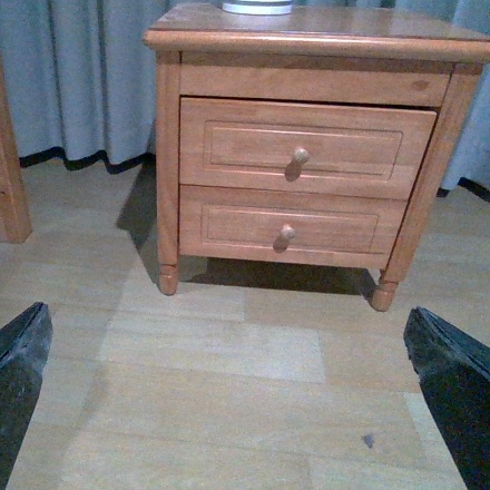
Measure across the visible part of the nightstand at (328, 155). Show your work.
Real size ≈ 43.2 cm
Opposite edges: (157, 143), (447, 164)
Size in the image = √((447 - 157)² + (164 - 143)²) = 291 px
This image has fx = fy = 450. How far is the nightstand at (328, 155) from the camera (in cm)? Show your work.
Depth = focal length · real size / size in the image = 450 · 43.2 / 291 = 66.8 cm
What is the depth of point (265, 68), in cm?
60.8
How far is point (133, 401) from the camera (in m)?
0.687
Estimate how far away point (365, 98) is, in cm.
61.8
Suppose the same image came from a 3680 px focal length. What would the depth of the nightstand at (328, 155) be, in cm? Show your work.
Depth = focal length · real size / size in the image = 3680 · 43.2 / 291 = 546.3 cm
